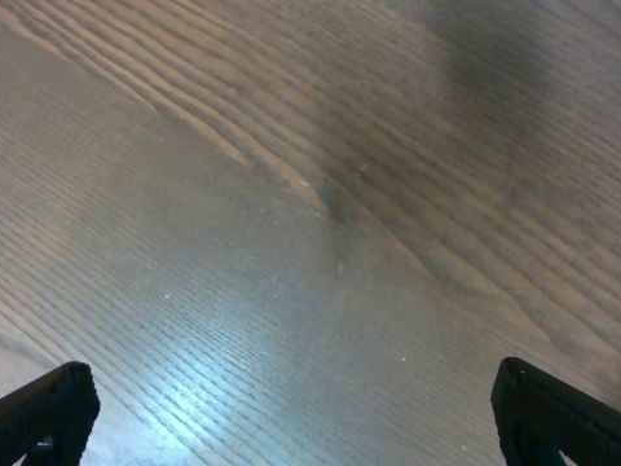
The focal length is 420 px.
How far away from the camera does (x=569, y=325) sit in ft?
0.89

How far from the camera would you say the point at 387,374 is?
0.27 meters

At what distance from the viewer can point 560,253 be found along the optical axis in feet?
0.90

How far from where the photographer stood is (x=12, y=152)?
0.28m

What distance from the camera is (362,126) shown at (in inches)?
11.11

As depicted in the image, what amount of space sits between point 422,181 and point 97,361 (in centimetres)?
24.7

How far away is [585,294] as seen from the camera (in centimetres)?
27.2

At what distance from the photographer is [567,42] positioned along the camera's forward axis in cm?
28.5

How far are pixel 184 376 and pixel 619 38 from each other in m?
0.36

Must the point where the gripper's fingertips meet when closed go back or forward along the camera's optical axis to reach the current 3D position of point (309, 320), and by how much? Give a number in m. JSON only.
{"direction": "forward", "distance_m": 0.178}

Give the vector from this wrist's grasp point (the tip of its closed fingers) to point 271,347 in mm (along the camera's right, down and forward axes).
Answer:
(-19, 41, 177)

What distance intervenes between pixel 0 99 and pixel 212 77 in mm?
157

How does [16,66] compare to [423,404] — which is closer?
[423,404]

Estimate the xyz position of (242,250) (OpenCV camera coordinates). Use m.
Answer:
(-0.045, 0.012, 0.277)

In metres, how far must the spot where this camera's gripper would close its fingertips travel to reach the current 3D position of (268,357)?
0.18

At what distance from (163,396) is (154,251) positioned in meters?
0.10

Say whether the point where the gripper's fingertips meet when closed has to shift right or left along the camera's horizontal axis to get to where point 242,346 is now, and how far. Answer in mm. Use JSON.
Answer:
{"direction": "left", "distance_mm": 38}

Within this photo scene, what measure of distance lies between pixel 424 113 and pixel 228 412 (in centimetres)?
23.4

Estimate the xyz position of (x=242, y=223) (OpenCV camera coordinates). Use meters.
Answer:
(-0.046, -0.006, 0.278)

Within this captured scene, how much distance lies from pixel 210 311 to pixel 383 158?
152 mm

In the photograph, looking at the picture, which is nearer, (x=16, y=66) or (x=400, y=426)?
(x=400, y=426)

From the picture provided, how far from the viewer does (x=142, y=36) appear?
289 millimetres

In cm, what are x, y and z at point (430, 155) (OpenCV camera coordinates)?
(7.8, -5.0, 28.0)

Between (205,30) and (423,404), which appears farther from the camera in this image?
(205,30)

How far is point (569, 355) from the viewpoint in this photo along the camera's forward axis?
10.62 inches
